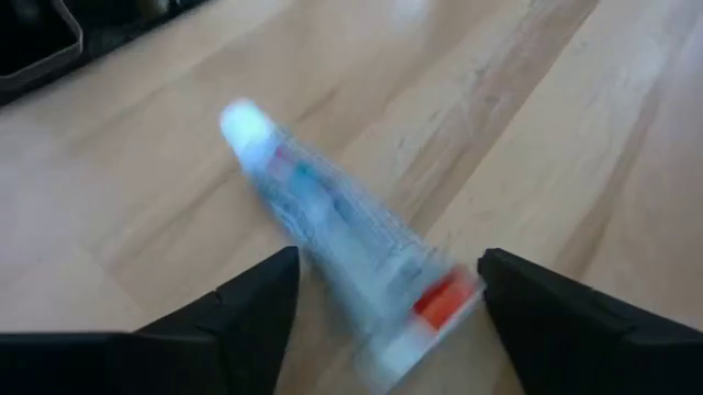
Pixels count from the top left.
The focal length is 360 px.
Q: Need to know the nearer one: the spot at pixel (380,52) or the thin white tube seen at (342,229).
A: the thin white tube seen at (342,229)
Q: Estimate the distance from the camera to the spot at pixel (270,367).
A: 8.3 cm
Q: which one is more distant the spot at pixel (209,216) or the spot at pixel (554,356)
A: the spot at pixel (209,216)
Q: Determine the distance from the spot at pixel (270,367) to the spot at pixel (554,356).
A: 6.1 cm
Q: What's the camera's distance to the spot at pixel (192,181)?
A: 13.8 cm
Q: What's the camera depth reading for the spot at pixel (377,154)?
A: 14.4 cm
